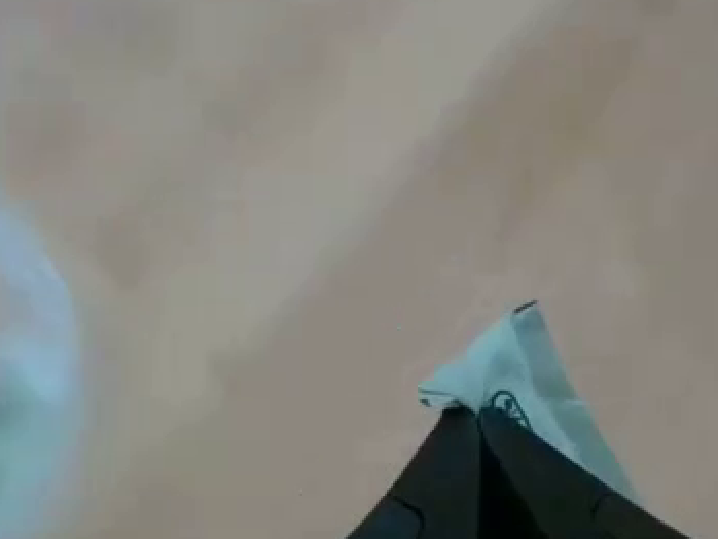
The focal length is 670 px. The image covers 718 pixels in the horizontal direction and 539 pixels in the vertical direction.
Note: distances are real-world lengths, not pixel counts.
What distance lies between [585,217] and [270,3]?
5.78 inches

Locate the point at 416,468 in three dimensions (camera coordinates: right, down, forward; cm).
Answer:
(0.7, 2.5, 8.1)

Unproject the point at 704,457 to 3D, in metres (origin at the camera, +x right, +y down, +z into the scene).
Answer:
(0.109, 0.059, 0.199)

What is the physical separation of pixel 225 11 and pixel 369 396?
16.0 cm

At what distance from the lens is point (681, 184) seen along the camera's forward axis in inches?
9.75

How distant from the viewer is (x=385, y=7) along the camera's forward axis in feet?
0.899

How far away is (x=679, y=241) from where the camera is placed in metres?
0.235

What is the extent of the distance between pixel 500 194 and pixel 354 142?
0.055m

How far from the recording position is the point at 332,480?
188mm

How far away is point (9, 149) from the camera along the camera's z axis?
0.229 meters

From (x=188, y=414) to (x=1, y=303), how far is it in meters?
0.066

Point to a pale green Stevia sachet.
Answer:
[527, 377]

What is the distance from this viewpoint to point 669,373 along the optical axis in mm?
212

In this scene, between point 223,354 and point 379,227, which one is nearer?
point 223,354

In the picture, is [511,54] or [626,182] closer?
[626,182]

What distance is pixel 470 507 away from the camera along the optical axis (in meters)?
0.069

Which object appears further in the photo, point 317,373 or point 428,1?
point 428,1

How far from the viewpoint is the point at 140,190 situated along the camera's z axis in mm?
226
